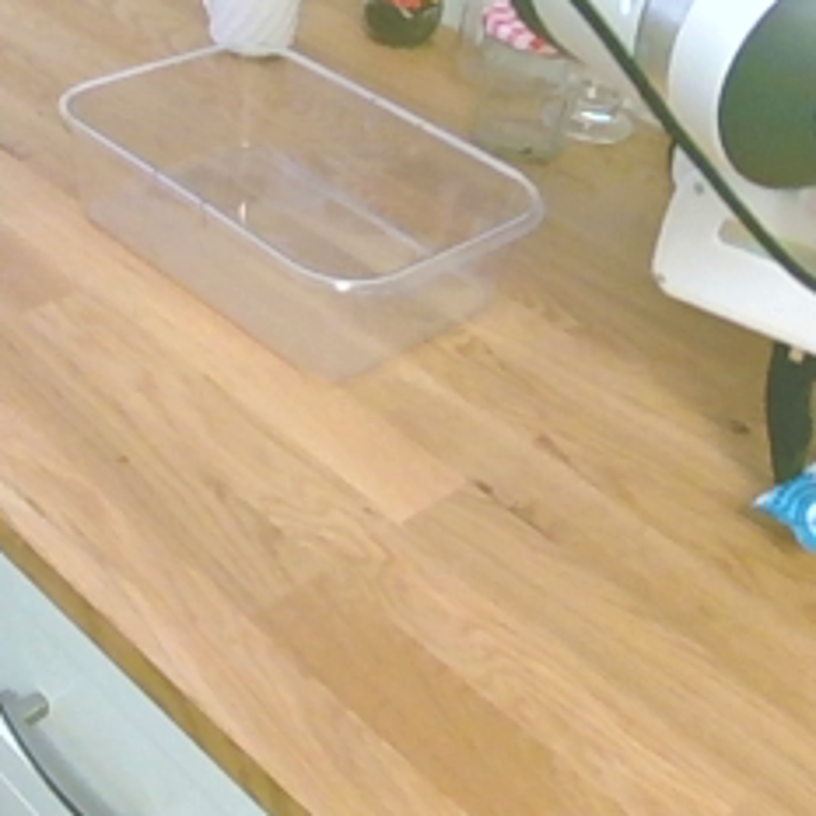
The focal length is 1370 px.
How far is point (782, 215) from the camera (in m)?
0.577
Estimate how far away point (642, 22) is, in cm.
45.7
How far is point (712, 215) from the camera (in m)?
0.601
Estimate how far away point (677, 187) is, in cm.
60.6
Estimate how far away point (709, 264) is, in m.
0.616
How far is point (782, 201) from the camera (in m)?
0.573
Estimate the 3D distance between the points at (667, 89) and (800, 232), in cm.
15.7
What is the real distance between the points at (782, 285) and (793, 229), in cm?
2.7
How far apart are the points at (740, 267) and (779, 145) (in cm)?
17.8
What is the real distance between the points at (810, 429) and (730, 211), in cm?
12.0
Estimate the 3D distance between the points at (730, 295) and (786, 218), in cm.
5.1
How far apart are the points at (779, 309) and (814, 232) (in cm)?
4.4
